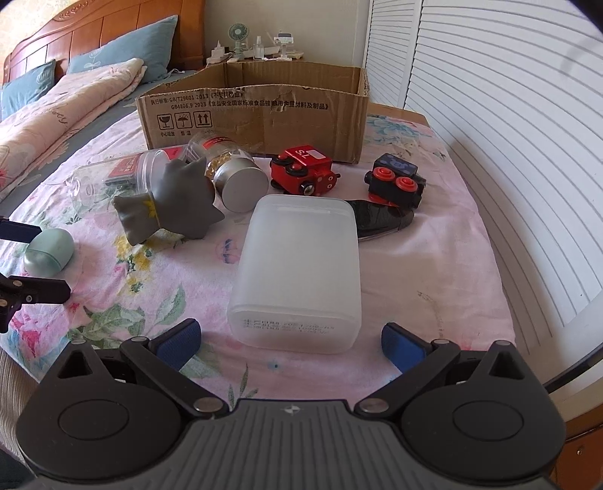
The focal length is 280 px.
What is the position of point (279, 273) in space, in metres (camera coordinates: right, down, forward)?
(-0.006, 0.007, 0.133)

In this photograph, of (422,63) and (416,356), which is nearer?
(416,356)

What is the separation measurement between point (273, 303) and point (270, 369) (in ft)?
0.136

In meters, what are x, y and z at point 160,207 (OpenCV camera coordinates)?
(-0.090, -0.035, 0.175)

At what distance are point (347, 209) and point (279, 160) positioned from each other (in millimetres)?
93

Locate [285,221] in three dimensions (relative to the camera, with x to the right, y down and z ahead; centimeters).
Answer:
(-0.4, -2.1, 15.5)

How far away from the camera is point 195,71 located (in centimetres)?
107.8

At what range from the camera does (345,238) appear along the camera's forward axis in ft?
0.483

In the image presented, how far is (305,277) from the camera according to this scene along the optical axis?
0.131m

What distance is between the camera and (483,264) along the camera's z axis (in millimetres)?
187

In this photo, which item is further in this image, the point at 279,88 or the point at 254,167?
the point at 279,88

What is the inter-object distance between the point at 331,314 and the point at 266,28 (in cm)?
161.3

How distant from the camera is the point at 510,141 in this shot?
0.308 meters

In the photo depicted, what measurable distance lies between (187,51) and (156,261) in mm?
1407

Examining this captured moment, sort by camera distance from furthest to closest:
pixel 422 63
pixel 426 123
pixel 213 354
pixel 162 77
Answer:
pixel 162 77, pixel 422 63, pixel 426 123, pixel 213 354

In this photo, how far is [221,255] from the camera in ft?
0.629

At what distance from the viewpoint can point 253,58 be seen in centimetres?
112.7

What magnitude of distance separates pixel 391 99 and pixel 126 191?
100.5cm

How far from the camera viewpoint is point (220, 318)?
0.158 meters

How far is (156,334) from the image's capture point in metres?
0.148

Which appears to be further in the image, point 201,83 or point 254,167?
point 201,83

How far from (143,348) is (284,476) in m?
0.065

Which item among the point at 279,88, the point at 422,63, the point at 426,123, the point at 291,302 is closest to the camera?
the point at 291,302
